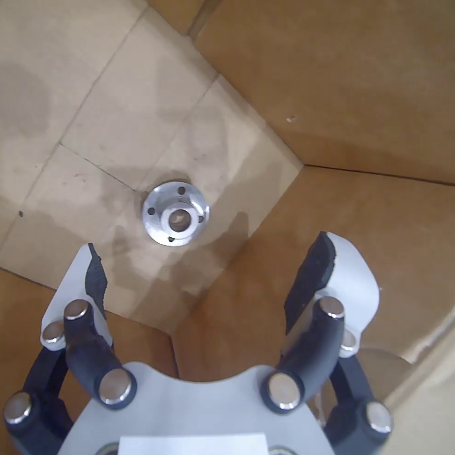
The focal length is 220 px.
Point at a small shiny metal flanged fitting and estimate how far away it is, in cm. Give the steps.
Position in the image: (176, 211)
Opposite edges: (149, 235), (198, 191)
Apparent size = √((198 − 149)² + (235 − 191)²) = 66 px
Actual size ≈ 5.6 cm
Distance from the camera = focal length × actual size ÷ apparent size = 220 × 5.6 ÷ 66 = 18.7 cm
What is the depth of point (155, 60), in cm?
15.5
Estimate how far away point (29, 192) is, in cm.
15.7
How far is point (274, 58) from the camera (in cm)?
11.6
